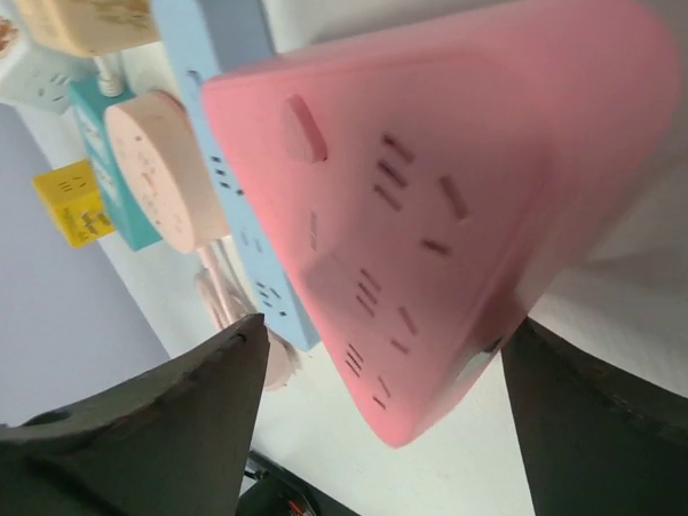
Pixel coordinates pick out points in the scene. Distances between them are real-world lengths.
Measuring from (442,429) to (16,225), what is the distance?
77.3 centimetres

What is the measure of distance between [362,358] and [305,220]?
46mm

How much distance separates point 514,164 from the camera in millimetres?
71

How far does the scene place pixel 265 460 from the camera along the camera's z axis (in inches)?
25.62

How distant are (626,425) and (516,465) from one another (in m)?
0.164

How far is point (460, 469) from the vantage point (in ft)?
0.836

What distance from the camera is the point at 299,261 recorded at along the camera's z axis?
156 mm

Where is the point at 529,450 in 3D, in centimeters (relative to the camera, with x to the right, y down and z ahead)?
(4.6, 4.7, 11.7)

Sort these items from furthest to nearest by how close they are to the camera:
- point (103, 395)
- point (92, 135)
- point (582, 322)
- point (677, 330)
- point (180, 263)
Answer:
point (180, 263), point (92, 135), point (582, 322), point (677, 330), point (103, 395)

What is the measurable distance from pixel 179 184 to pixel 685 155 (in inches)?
9.58

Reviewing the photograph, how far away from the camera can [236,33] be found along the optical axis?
18.8 centimetres

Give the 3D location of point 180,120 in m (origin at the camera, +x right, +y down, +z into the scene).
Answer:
(-0.089, -0.075, 0.280)

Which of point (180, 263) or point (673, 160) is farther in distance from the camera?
point (180, 263)

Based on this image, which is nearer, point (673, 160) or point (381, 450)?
point (673, 160)

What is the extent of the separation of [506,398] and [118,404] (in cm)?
15.4

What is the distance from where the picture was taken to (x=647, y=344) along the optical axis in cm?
13.1

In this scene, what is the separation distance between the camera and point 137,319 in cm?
84.7

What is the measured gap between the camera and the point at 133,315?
846 millimetres

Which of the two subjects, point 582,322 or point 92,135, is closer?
point 582,322

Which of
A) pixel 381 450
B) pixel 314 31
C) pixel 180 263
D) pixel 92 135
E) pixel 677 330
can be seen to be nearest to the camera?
pixel 677 330

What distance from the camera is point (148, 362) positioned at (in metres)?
0.853

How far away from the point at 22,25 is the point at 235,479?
1.093ft

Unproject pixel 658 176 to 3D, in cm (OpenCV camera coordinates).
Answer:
(7.3, -1.9, 10.8)
